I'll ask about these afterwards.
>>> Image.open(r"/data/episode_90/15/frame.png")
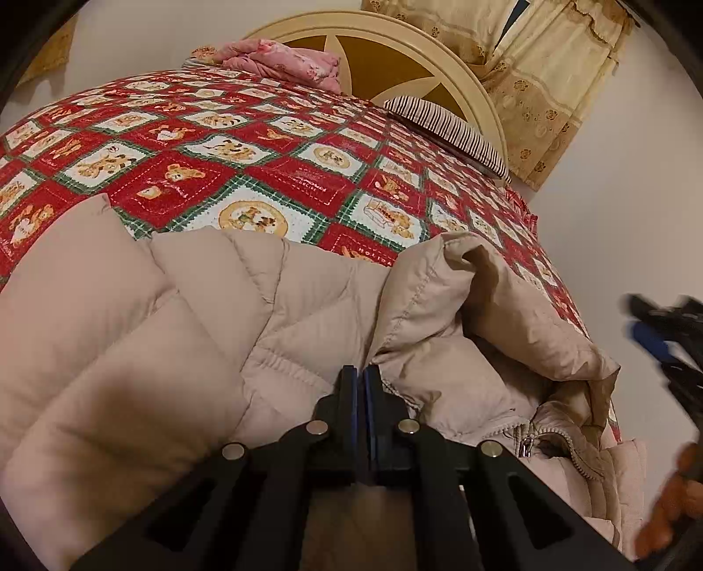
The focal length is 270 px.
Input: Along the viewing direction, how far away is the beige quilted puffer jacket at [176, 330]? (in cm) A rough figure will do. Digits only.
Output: 8
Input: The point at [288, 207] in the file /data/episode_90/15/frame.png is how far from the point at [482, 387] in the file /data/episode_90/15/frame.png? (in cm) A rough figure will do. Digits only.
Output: 19
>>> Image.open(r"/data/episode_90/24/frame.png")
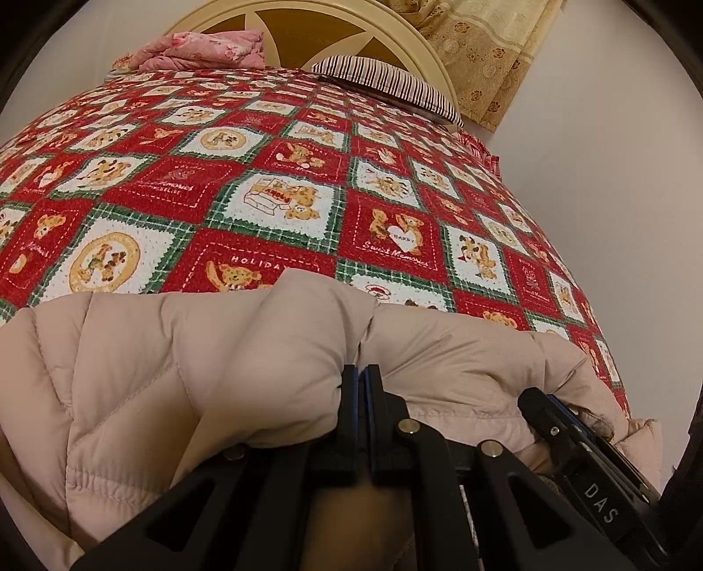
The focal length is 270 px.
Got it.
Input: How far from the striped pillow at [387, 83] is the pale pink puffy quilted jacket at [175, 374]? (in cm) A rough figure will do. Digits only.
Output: 114
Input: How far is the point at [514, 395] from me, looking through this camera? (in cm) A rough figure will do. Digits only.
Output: 13
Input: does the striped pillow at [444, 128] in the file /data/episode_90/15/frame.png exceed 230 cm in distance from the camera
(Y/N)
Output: N
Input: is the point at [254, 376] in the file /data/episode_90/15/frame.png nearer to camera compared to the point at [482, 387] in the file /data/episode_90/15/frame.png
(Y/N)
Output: Y
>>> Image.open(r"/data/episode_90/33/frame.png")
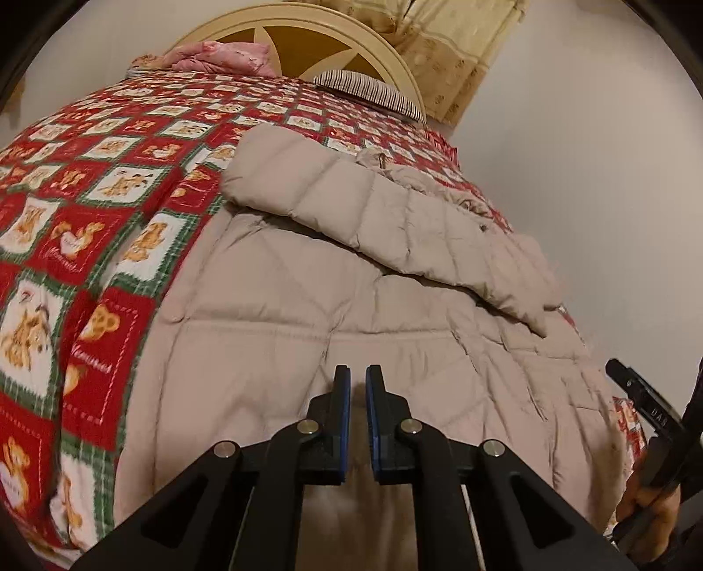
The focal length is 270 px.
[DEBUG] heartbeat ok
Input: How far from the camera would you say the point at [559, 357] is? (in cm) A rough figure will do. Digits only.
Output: 25
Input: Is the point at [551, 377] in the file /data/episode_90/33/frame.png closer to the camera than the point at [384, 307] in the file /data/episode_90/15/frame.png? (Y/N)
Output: N
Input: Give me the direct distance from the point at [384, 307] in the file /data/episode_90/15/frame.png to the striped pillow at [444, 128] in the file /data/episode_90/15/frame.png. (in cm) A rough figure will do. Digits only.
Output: 114
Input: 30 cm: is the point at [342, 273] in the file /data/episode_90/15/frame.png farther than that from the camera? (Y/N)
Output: N
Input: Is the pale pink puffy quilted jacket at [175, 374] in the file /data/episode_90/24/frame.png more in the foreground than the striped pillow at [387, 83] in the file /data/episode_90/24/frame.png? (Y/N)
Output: Y
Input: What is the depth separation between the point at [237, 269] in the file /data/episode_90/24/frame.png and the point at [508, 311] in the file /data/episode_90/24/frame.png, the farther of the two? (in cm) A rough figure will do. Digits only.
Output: 8
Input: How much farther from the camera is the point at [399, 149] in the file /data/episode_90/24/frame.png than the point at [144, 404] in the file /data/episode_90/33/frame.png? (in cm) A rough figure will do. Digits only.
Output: 31
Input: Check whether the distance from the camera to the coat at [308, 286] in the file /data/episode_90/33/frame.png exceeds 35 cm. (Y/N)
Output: N
